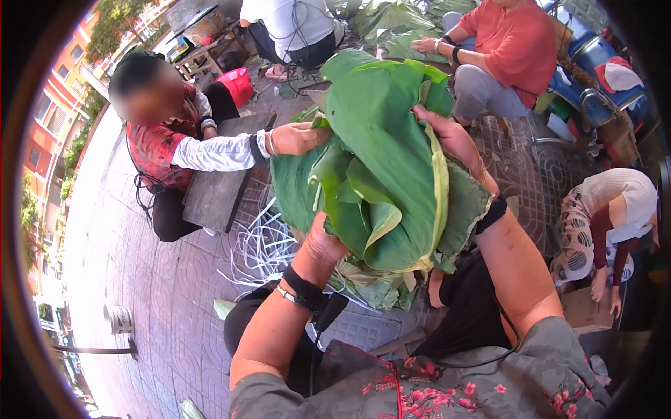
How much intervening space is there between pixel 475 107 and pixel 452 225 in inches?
25.00

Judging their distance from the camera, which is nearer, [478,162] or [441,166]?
[441,166]

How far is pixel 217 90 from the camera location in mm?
719

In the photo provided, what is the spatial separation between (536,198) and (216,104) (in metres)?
1.578

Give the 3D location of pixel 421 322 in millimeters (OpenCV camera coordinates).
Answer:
(289, 430, 716)

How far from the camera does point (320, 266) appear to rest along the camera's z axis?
30.4cm

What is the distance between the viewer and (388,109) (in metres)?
0.218

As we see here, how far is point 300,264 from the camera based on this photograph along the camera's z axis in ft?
0.981

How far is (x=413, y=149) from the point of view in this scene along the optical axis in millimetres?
215

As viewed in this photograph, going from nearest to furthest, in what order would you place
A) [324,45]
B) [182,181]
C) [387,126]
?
1. [387,126]
2. [182,181]
3. [324,45]

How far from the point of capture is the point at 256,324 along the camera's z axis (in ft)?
0.866

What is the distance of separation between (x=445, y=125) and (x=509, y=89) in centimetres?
69.5

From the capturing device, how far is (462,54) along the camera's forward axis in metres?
0.531

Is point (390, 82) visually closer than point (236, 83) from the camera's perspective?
Yes

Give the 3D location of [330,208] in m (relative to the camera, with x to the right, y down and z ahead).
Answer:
(-0.020, -0.004, 0.271)

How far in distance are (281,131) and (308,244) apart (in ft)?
0.848

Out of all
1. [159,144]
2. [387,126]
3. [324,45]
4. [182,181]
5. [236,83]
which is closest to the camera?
[387,126]

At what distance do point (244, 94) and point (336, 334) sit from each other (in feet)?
4.948

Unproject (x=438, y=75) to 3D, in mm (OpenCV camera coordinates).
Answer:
(119, -178, 221)

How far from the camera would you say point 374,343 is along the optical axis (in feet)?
2.373

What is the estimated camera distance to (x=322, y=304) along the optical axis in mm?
307

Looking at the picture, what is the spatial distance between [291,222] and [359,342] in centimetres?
57.7

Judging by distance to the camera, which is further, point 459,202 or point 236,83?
point 236,83
